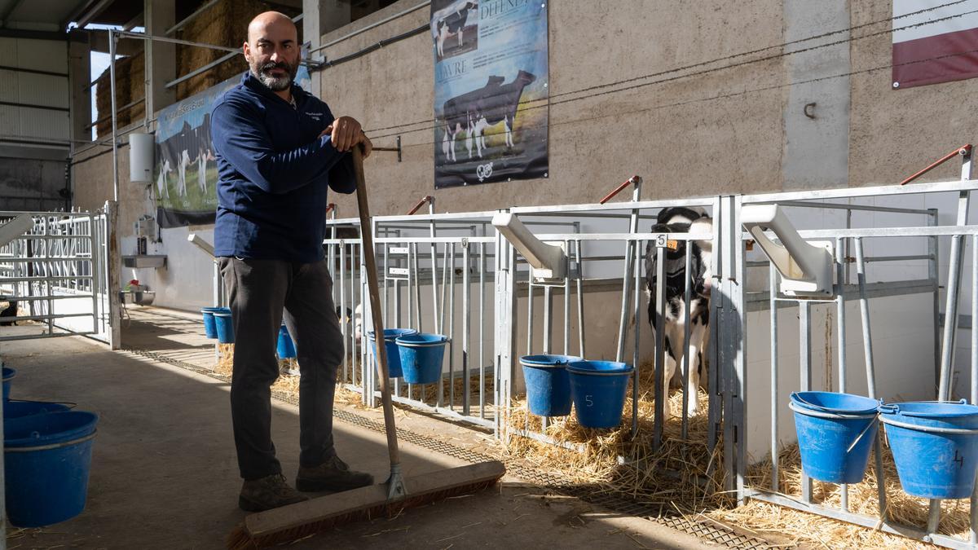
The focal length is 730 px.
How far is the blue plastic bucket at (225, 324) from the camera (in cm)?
577.7
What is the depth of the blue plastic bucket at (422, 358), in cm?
397.7
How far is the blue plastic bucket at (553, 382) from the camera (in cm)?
327.0
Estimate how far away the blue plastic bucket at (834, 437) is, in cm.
232.8
